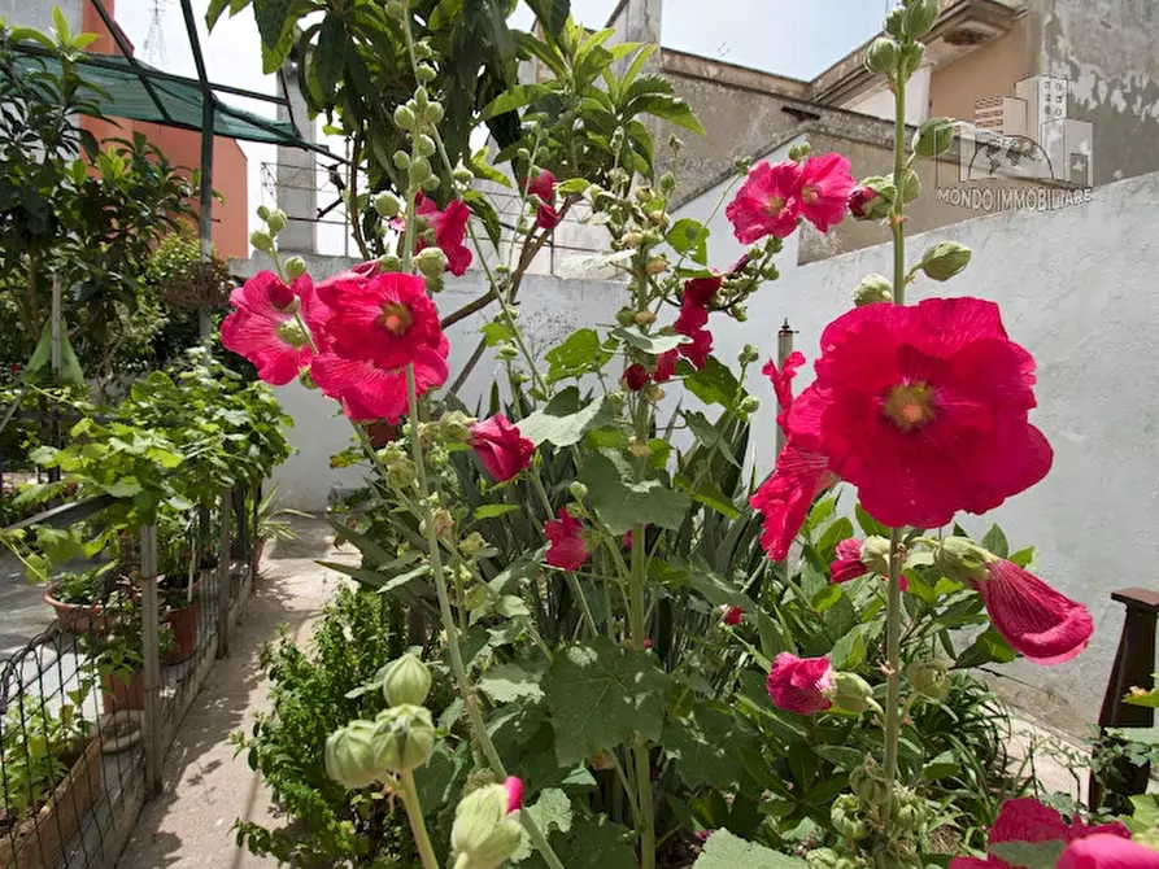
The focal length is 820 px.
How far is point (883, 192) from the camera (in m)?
0.44
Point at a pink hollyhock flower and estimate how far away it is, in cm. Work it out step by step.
Location: (924, 410)
Edges: (823, 350), (1041, 477)
Apparent size = sqrt((1041 - 823)**2 + (477 - 350)**2) = 252 px
Actual size ~ 11.8 cm
Depth = focal length * actual size / apparent size = 820 * 11.8 / 252 = 38.4 cm
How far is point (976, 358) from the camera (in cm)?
37.8
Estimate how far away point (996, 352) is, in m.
0.38
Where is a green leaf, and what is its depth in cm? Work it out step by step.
Location: (602, 698)
Edges: (552, 724), (662, 671)
Apparent size = sqrt((662 - 552)**2 + (724 - 671)**2) = 122 px
Actual size ~ 8.6 cm
Depth = focal length * actual size / apparent size = 820 * 8.6 / 122 = 57.8 cm
